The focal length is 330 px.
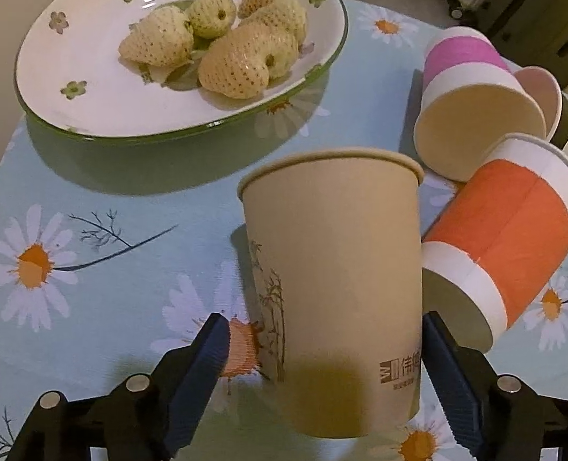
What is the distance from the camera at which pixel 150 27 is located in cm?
14.4

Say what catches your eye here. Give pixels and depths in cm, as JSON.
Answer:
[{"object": "beige paper cup", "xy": [334, 288], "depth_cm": 9.0}]

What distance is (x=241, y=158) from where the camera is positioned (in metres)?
0.16

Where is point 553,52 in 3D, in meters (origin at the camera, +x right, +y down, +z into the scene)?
(0.859, -0.605, 0.698)

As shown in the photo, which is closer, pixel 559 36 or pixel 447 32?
pixel 447 32

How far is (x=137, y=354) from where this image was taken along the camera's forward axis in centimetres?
12.6

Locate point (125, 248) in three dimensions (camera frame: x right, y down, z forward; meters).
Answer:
(-0.073, 0.008, 0.140)

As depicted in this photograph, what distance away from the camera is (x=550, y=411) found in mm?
54

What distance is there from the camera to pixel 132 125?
151 mm

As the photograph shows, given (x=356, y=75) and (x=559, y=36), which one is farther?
(x=559, y=36)

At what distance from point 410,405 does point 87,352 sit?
13.3 cm

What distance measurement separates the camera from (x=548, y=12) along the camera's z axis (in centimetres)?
60.1

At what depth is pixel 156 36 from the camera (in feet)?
0.47

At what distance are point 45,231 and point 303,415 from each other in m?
0.14

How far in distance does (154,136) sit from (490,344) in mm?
155

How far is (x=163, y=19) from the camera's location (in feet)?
0.47

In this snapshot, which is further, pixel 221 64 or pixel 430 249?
pixel 221 64

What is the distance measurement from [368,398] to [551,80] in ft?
0.65
